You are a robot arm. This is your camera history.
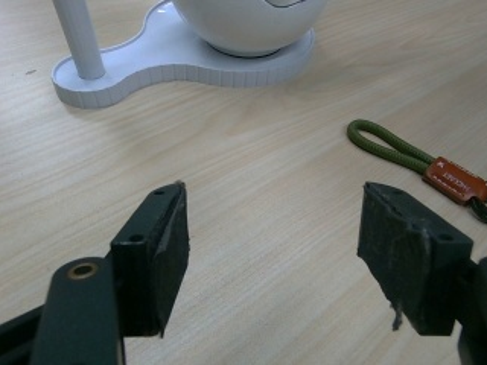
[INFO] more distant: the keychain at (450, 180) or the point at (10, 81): The point at (10, 81)
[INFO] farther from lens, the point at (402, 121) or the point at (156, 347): The point at (402, 121)
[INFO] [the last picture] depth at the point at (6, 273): 16.2 centimetres
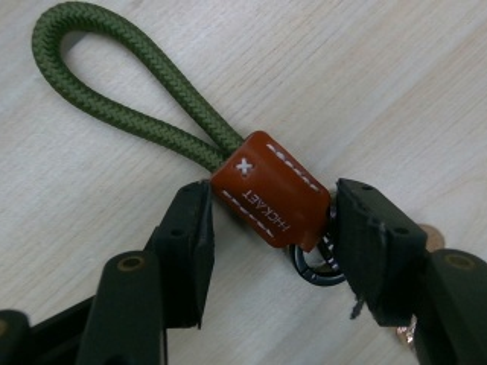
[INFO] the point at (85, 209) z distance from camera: 10.1 centimetres
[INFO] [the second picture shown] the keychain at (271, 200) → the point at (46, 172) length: 6.8 centimetres
